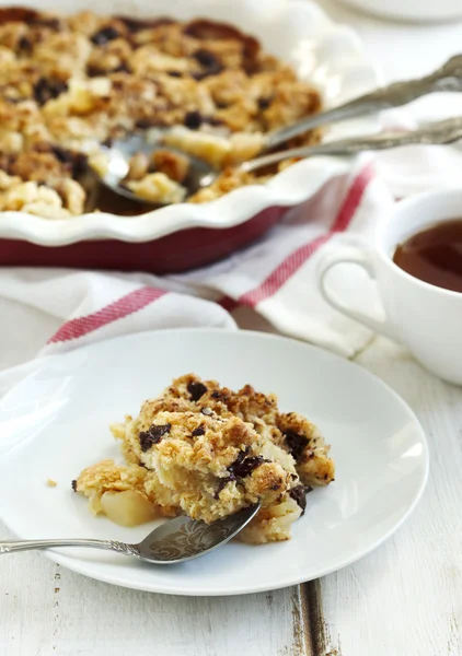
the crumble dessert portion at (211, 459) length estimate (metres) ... 0.100
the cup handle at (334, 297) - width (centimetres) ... 2.6
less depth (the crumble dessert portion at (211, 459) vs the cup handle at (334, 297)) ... crumble dessert portion
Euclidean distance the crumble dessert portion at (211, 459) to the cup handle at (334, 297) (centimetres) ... 16.0
